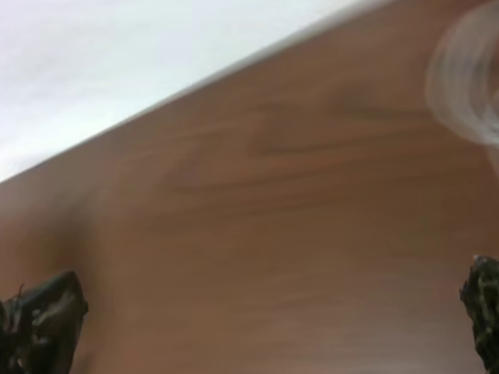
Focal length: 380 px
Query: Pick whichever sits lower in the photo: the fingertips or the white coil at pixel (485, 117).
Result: the fingertips
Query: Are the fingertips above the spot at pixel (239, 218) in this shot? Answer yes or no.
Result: no
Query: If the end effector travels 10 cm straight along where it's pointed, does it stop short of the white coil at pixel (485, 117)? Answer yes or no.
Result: yes
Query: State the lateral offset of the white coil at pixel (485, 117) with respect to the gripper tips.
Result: 157 mm right
